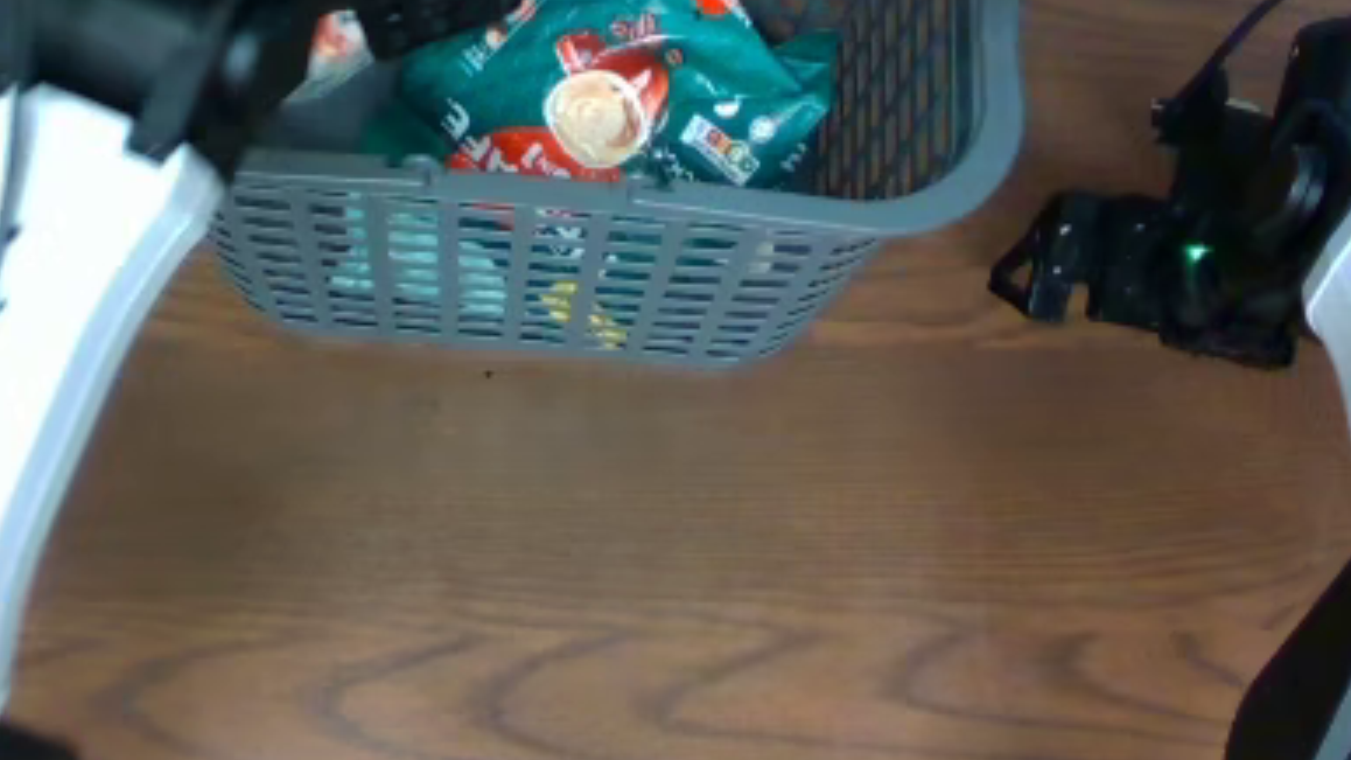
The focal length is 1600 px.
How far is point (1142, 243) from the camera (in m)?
0.793
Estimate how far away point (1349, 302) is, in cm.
59.7
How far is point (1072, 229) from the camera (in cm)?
81.0
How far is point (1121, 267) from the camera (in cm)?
79.1
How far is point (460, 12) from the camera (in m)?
0.574
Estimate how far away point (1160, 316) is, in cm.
79.4
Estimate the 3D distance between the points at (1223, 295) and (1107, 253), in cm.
6.5
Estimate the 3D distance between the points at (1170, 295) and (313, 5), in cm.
50.3
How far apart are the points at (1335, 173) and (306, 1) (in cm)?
42.3
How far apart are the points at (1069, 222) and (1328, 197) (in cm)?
18.7
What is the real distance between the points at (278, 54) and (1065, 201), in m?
0.507
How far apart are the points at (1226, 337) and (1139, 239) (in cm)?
6.7
